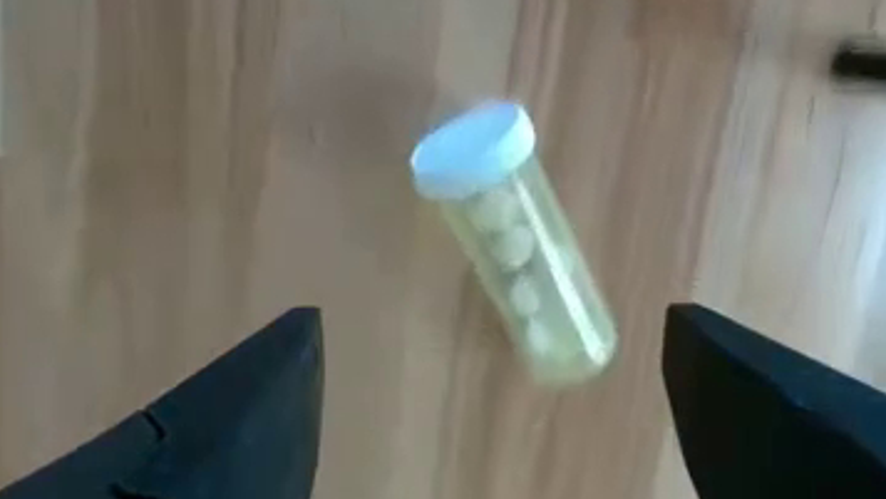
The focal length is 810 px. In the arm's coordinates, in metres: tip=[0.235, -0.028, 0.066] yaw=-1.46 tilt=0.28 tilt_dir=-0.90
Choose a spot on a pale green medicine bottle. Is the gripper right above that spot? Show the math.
Pale green medicine bottle: at (472, 162)
Where the gripper would land: (393, 206)
Error right in the picture ≈ 0.015 m
Error up in the picture ≈ 0.012 m
Picture right, in the arm's axes = (cos(yaw), sin(yaw)) = (cos(-1.46), sin(-1.46)) = (0.111, -0.994)
Picture up, in the arm's axes = (-sin(yaw), cos(yaw)) = (0.994, 0.111)
Move = error right × picture right + error up × picture up = 0.015 × (0.111, -0.994) + 0.012 × (0.994, 0.111) = (0.014, -0.014) m
New position = tip + move = (0.235, -0.028) + (0.014, -0.014) = (0.249, -0.042) m
Length of the move = √(0.014² + (-0.014)²) = 0.01980 m
Lined up (within 0.02 m)? 0.01980 < 0.02, so yes
